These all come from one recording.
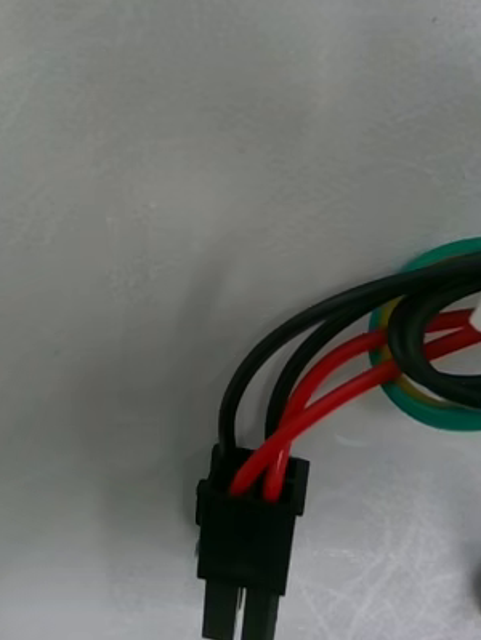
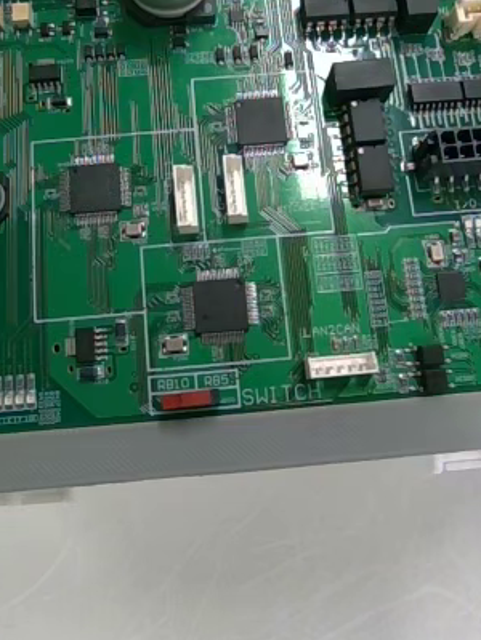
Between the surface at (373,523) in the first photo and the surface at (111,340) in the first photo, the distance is 5 cm.
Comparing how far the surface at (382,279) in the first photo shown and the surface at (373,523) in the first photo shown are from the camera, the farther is the surface at (373,523) in the first photo shown.
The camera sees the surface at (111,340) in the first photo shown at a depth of 9 cm.
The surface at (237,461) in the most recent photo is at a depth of 11 cm.
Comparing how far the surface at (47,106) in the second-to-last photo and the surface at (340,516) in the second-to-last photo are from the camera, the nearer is the surface at (47,106) in the second-to-last photo.
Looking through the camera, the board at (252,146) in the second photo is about 12 cm away.
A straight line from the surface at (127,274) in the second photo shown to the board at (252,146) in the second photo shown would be 3 cm long.
